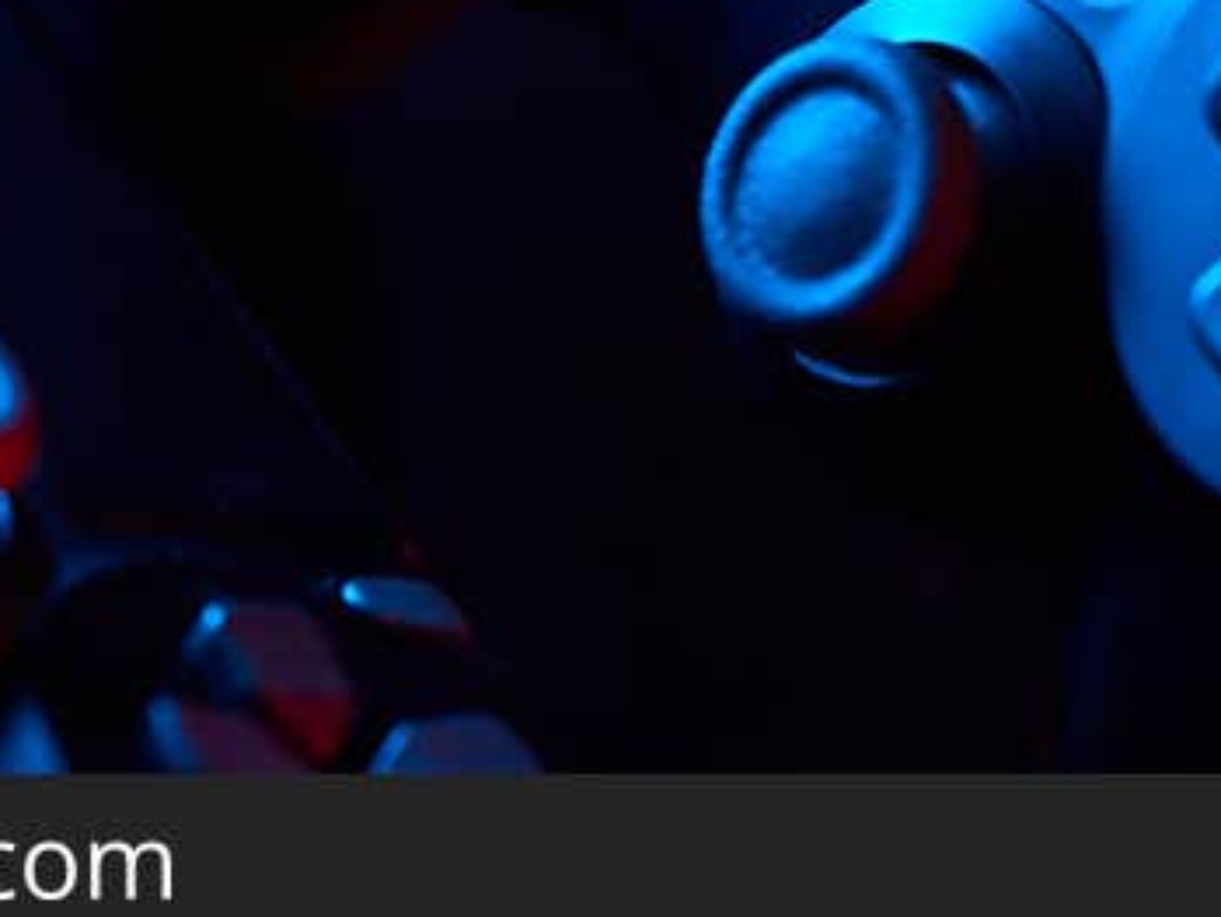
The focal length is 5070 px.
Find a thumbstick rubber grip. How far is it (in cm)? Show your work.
Position in the image: (842, 193)
Endpoints: (811, 350), (873, 40)
Size in the image = √((873 − 811)² + (350 − 40)²) = 316 px
Physical size ≈ 2.1 cm
Distance from the camera = focal length × physical size ÷ size in the image = 5070 × 2.1 ÷ 316 = 33.7 cm
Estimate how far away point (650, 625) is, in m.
0.44
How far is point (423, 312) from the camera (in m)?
0.46
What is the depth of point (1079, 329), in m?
0.33
